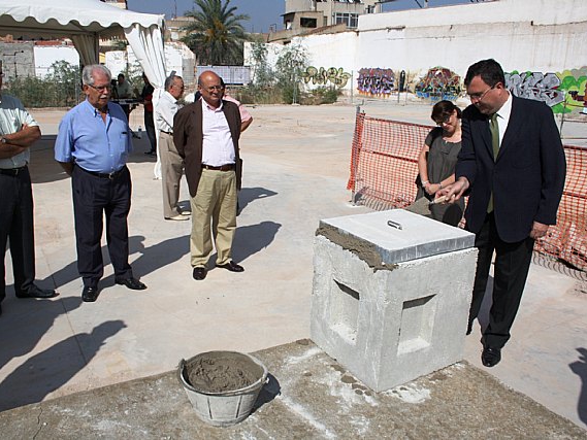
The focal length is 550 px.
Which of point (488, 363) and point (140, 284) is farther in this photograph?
point (140, 284)

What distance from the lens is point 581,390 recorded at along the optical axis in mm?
3709

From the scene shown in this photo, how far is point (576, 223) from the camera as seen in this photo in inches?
276

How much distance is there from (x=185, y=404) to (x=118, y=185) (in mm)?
2480

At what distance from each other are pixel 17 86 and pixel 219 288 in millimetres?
24634

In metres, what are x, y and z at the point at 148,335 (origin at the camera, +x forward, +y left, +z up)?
(4.24, 1.12, -0.89)

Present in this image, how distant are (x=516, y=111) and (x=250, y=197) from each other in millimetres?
5716

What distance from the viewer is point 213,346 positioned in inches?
161

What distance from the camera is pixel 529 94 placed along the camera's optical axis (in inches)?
1255

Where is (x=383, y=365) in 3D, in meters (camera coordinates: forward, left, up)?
(2.93, -0.48, -0.77)

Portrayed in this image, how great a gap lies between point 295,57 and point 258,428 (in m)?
44.8

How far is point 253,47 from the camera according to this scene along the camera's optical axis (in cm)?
4468

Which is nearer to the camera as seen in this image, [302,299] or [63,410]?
[63,410]

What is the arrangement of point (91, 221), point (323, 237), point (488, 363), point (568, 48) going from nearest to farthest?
point (323, 237) → point (488, 363) → point (91, 221) → point (568, 48)

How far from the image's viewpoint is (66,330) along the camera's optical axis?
428 centimetres

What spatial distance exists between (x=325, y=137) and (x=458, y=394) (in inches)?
595

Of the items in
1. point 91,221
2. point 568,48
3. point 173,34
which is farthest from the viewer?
point 173,34

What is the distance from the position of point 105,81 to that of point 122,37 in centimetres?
924

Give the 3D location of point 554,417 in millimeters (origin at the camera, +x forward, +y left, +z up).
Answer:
(2822, -1337, -1014)

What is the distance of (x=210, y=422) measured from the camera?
2.62m

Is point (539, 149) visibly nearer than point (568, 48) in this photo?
Yes

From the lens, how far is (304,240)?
6735 mm

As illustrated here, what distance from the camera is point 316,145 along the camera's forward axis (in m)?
15.8
